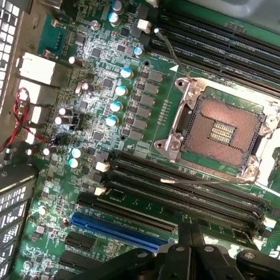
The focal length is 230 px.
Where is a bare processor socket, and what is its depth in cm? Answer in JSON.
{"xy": [220, 131], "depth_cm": 19.9}
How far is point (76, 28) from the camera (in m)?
0.190
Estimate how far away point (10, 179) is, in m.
0.179
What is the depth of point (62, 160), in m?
0.206
